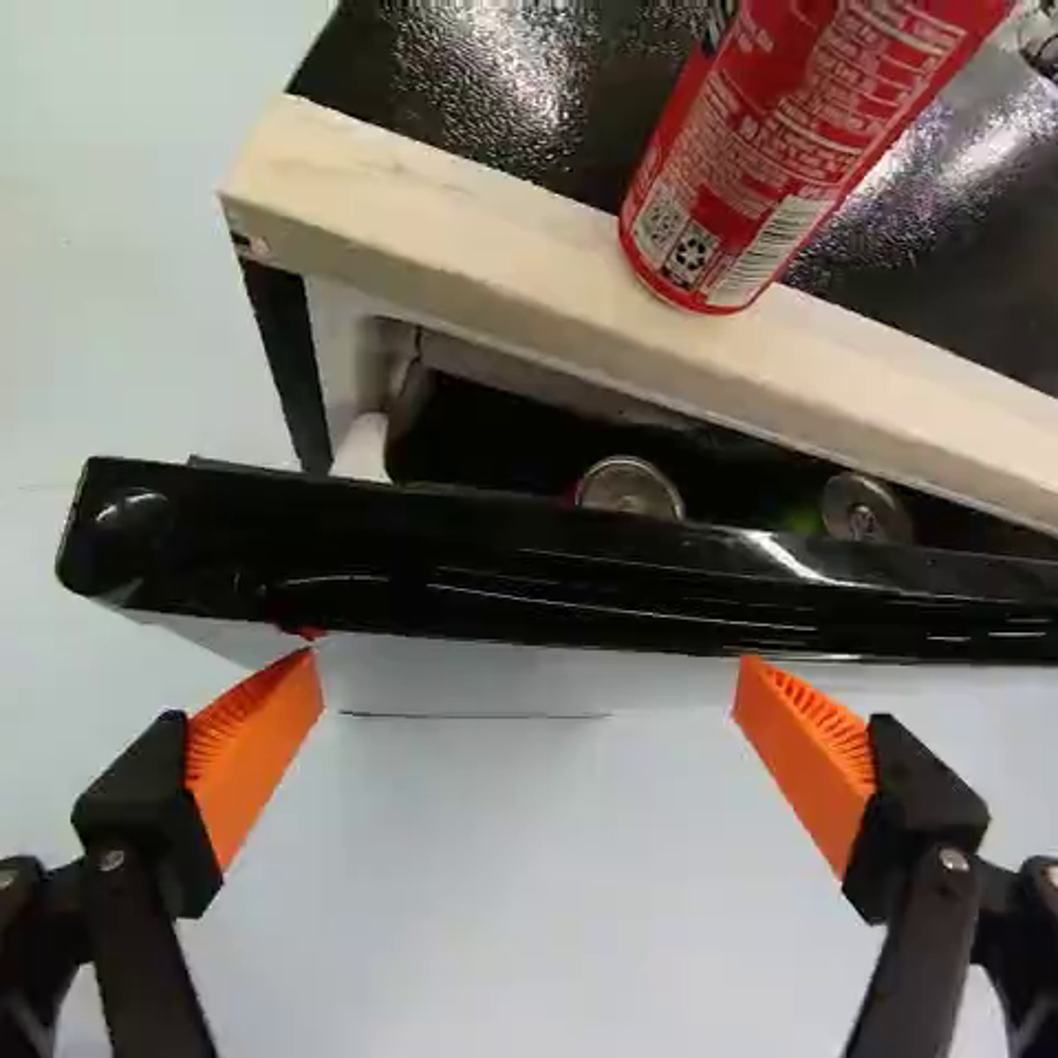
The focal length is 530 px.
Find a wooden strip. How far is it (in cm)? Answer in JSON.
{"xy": [490, 258], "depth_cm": 17.7}
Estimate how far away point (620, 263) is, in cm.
18.7
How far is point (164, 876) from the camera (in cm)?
10.8
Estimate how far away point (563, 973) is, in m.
0.796
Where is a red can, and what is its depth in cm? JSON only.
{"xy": [792, 98], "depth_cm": 12.1}
